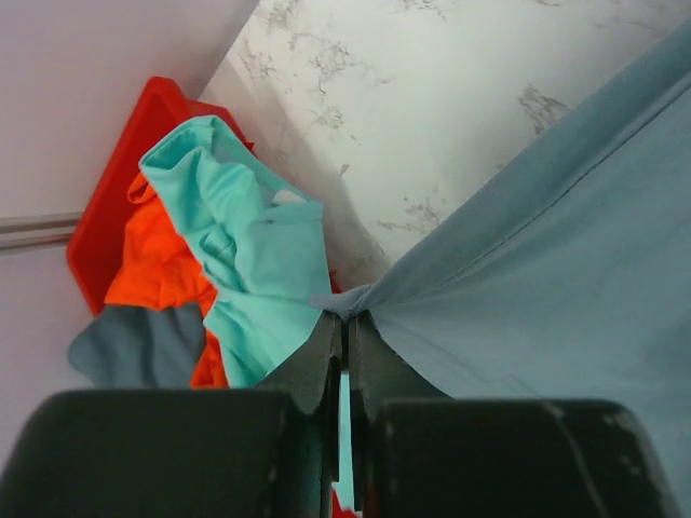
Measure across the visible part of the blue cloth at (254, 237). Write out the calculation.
Real span ≈ 10.3 cm
Opposite edges: (200, 260), (321, 211)
Span in the image = √((321 − 200)² + (260 − 211)²) = 131 px
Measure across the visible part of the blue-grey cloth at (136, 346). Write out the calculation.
Real span ≈ 14.3 cm
Opposite edges: (69, 348), (204, 345)
Span in the image = √((204 − 69)² + (348 − 345)²) = 135 px
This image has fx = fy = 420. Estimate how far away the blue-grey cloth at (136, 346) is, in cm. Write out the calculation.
Depth = focal length × real span ÷ span in the image = 420 × 14.3 ÷ 135 = 44.5 cm
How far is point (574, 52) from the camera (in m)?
0.251
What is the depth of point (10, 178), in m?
0.410
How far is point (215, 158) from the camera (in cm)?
31.6
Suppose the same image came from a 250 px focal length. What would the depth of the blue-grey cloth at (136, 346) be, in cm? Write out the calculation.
Depth = focal length × real span ÷ span in the image = 250 × 14.3 ÷ 135 = 26.5 cm
